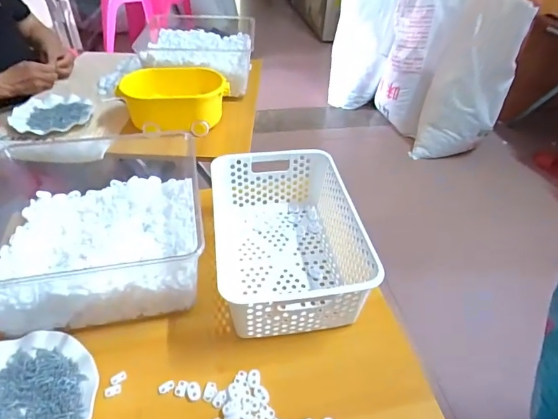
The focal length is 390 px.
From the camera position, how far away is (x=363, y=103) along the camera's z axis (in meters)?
2.033

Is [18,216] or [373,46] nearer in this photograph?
[18,216]

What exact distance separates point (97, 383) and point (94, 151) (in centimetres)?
55.9

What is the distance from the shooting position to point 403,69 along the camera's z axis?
69.52 inches

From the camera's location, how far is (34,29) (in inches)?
50.09

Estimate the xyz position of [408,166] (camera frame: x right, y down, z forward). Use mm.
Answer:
(643, -213, 1959)

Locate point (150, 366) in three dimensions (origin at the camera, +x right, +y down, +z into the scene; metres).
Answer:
(-0.168, 0.205, 0.516)

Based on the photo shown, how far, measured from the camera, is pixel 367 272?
0.539 m

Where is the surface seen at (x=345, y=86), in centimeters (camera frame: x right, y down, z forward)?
(34.7, -64.2, 206.4)

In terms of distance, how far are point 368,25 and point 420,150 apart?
63.9 centimetres

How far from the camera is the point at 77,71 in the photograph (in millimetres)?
1174

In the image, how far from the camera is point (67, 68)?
112.0 centimetres

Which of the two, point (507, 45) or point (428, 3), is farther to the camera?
point (428, 3)

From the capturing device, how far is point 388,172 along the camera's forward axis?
6.586 feet

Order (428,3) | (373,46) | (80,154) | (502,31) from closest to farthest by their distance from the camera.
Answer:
(80,154) → (502,31) → (428,3) → (373,46)

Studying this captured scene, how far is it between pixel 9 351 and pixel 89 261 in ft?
0.475

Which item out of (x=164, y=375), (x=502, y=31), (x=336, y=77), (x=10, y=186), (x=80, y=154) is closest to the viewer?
(x=164, y=375)

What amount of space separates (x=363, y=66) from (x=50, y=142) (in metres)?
1.529

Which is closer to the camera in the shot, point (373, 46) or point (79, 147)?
point (79, 147)

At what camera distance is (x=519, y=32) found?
1395 mm

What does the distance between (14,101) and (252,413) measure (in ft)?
3.354

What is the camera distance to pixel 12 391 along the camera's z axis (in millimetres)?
472

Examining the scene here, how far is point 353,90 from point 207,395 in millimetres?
1821
